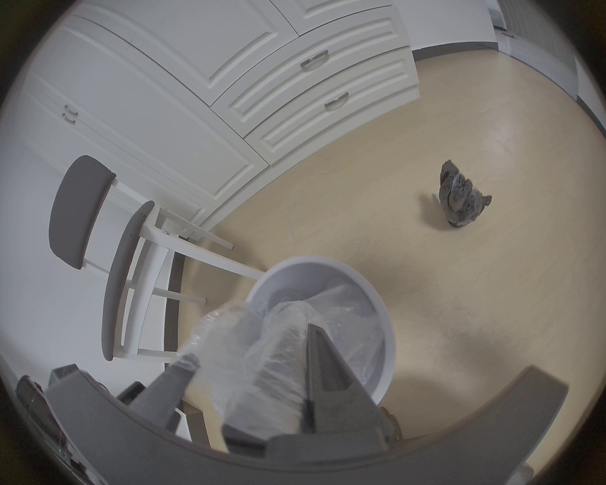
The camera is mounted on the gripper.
the spot at x=330, y=114 behind the spot at x=421, y=140 (depth):
12.5 centimeters
camera-to-spot at x=179, y=248 distance:
29.2 centimeters
viewer distance to the spot at x=175, y=314:
87.9 centimeters
camera depth of the spot at x=280, y=151:
67.5 centimeters
